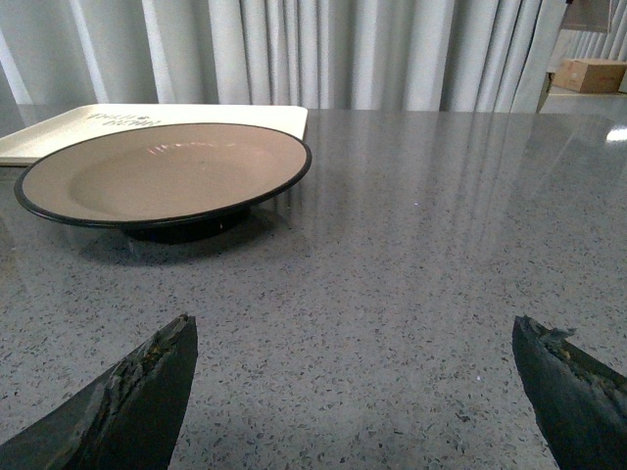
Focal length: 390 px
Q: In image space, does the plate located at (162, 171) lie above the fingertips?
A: yes
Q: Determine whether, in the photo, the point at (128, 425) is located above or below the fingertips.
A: below
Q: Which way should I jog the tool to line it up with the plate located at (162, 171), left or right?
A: left
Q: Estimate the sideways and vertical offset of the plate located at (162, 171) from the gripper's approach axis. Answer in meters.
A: left 0.159, then down 0.065
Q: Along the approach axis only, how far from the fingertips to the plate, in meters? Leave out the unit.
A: 0.290
